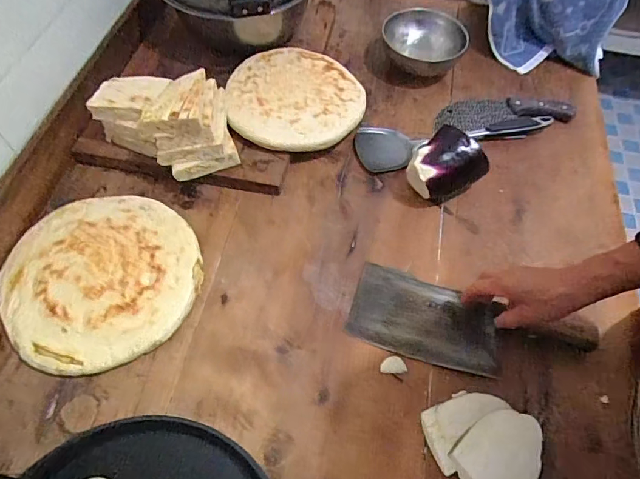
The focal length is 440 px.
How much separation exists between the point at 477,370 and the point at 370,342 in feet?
0.442

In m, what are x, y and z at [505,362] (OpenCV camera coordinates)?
(0.230, 0.153, 0.541)

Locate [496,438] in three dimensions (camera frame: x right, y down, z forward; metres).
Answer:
(0.191, 0.215, 0.472)

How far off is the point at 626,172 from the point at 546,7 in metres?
1.148

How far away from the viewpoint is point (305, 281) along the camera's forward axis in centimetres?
60.1

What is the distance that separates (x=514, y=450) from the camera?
1.546 ft

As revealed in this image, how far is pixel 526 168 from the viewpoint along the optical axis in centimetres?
71.9

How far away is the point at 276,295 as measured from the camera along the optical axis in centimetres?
58.8

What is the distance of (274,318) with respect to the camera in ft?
1.868

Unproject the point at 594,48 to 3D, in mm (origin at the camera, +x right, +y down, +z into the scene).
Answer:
(531, -370, 843)

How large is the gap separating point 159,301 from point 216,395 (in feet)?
0.454

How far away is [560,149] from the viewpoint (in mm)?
736

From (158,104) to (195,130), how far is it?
0.200 ft

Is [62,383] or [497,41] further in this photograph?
[497,41]

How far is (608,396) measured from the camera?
52.5 centimetres

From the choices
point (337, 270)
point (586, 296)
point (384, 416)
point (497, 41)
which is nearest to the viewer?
point (586, 296)

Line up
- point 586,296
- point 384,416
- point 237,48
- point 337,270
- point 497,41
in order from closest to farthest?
point 586,296, point 384,416, point 337,270, point 237,48, point 497,41

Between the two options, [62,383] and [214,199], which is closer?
[62,383]

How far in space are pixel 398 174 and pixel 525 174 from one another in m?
0.216

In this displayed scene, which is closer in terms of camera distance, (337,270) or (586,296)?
(586,296)

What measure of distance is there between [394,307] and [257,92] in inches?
15.60

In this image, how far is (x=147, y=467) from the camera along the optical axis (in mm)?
441

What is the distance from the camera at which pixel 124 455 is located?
44.5 cm
